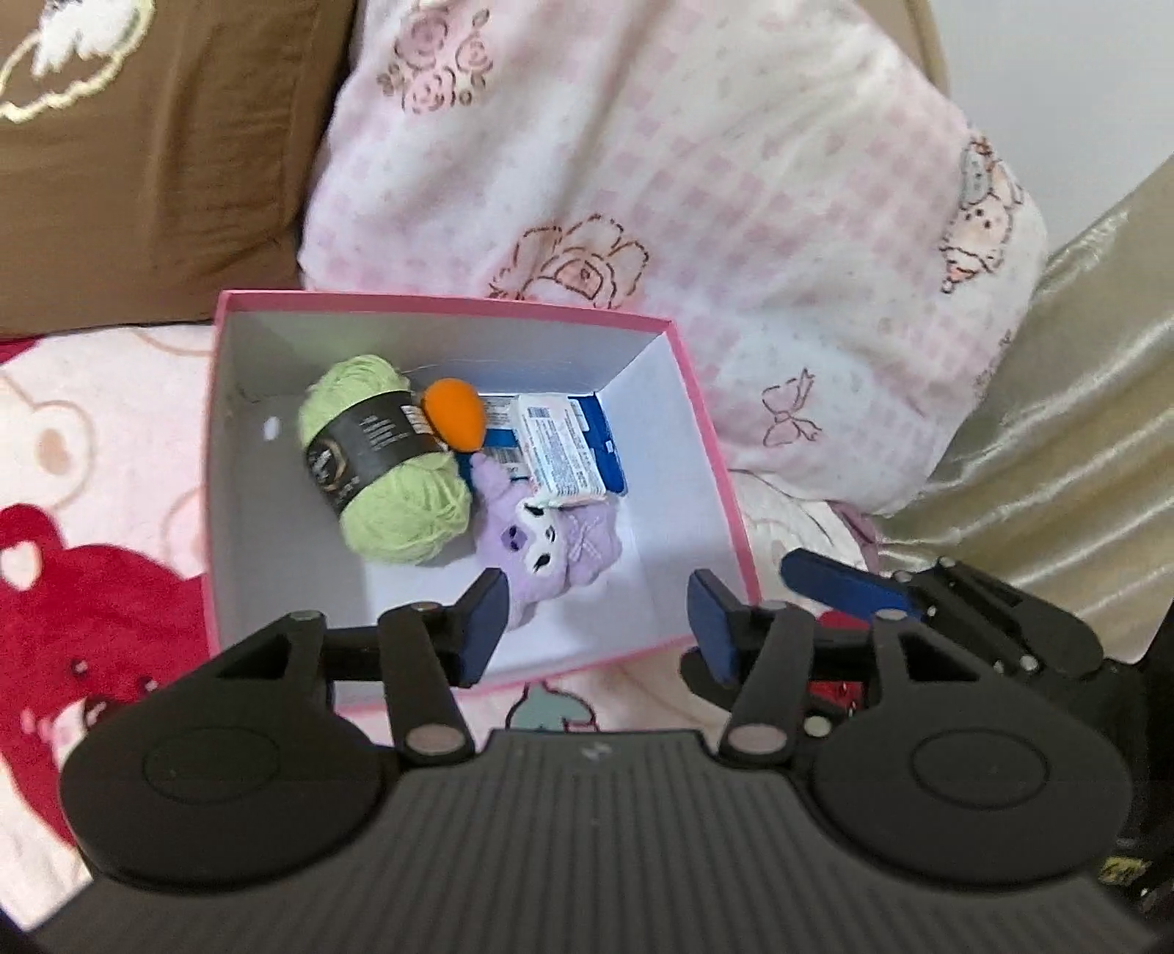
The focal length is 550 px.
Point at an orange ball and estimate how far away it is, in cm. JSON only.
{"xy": [456, 414], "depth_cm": 31.8}
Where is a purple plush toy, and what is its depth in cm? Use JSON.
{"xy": [547, 547], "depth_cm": 32.9}
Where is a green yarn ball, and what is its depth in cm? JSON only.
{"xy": [388, 461], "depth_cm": 26.6}
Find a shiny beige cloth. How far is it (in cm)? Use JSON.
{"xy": [1063, 439], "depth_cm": 57.5}
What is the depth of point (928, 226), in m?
0.342
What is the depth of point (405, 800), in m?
0.046
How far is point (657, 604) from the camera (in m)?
0.383
